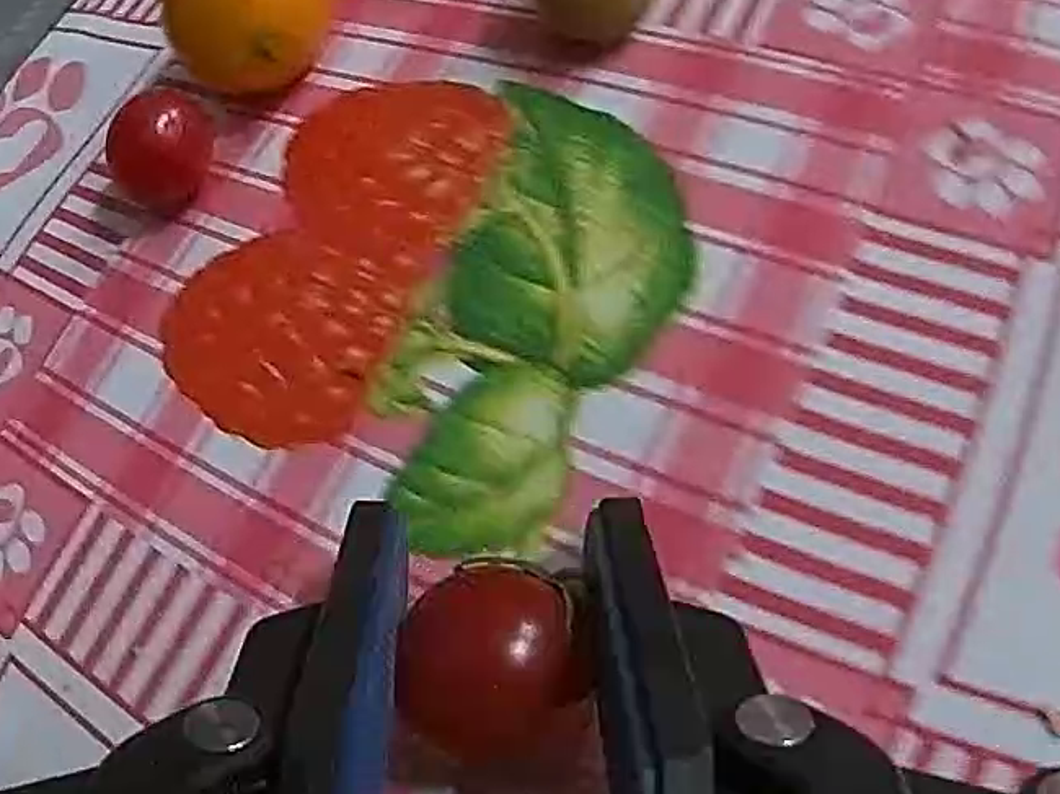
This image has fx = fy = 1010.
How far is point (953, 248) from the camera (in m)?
0.138
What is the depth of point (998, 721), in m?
0.103
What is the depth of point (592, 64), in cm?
17.8
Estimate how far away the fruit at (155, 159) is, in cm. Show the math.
True span ≈ 2.3 cm
Endpoints: (140, 205), (178, 90)
Apparent span = √((178 - 140)² + (205 - 90)²) = 121 px
Distance from the camera = focal length × true span / apparent span = 1010 × 2.3 / 121 = 19.2 cm
